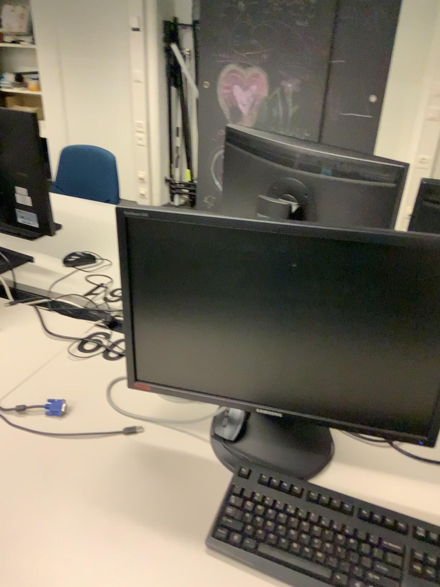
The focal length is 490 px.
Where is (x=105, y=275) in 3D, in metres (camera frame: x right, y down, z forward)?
(-0.37, -0.04, 1.58)

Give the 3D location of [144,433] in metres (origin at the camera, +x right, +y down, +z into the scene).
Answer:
(-0.15, 0.30, 0.99)

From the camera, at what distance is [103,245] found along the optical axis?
5.87 ft

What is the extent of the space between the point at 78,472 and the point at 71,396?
0.22 meters

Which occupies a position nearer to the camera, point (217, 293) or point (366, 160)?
point (217, 293)

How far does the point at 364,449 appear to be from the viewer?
38.1 inches

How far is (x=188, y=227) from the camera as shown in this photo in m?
0.78

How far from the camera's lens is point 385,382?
799 millimetres

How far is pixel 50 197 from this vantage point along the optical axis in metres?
2.32

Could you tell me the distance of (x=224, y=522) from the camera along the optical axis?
788 millimetres

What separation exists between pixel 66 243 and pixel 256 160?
0.83 m

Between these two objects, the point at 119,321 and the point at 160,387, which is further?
the point at 119,321

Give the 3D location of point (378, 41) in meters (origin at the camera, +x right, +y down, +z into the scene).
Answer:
(1.08, -1.67, 3.31)

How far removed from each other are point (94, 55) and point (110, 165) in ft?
7.71

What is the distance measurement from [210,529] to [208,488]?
0.09 meters

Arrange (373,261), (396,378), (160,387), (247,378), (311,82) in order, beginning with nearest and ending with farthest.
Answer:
(373,261), (396,378), (247,378), (160,387), (311,82)

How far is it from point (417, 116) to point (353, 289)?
2998 mm

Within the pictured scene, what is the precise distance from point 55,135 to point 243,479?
4398mm

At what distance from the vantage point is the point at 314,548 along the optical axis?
2.46ft

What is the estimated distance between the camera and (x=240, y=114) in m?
3.85

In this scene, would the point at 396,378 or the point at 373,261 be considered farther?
the point at 396,378

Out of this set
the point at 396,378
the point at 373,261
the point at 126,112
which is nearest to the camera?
the point at 373,261

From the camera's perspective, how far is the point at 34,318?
1341 mm
